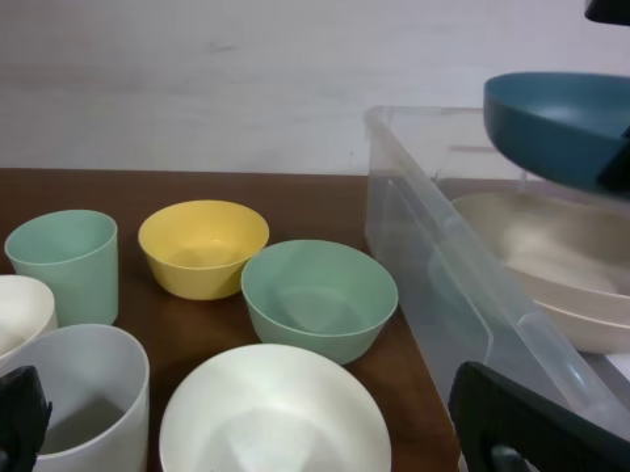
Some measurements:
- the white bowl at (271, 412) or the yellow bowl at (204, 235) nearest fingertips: the white bowl
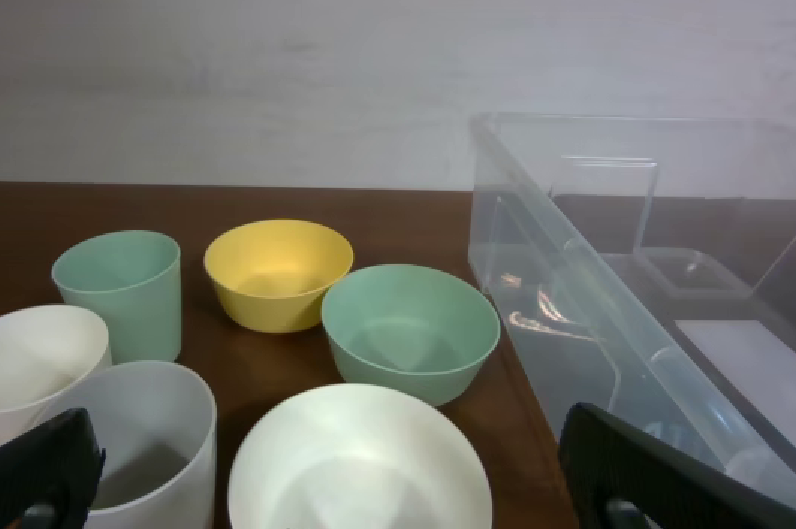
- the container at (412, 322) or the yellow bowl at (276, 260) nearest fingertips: the container
